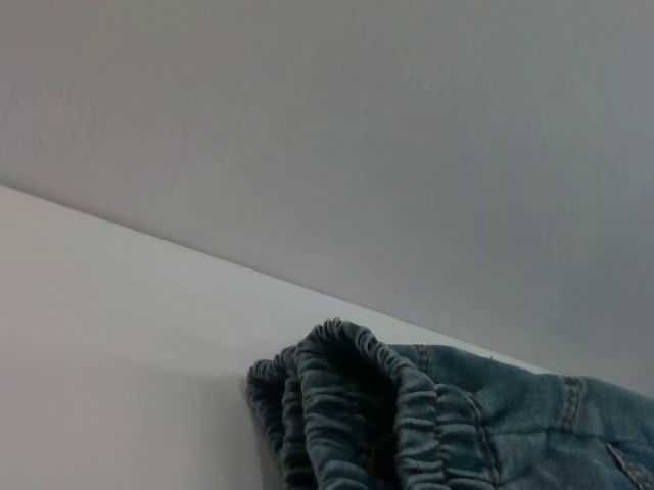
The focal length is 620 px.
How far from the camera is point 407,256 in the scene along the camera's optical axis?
0.38 meters

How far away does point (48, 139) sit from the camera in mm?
302

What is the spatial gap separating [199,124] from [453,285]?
188 millimetres

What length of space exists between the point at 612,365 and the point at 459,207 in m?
0.20

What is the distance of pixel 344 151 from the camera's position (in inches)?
13.09

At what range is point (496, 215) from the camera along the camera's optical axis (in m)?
0.37

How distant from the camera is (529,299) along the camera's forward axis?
41.4 centimetres

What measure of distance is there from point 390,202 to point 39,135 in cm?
18.5

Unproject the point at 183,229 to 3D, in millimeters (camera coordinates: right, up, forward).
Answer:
(-74, 10, 340)

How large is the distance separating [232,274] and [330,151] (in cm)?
8.4

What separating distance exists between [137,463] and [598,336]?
0.36m

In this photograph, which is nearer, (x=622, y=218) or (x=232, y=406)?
(x=232, y=406)

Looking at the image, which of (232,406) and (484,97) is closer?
(232,406)

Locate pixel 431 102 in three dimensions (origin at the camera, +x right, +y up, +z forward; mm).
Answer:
(58, 76, 325)

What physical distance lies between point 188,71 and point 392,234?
14.7 centimetres

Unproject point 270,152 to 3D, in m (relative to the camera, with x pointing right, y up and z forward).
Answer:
(-0.026, 0.050, 0.326)

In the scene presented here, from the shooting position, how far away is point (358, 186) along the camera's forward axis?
0.35 meters

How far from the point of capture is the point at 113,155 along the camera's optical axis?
0.31 m

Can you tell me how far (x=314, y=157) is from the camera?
13.06 inches

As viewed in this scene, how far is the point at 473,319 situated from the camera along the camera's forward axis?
0.41 metres
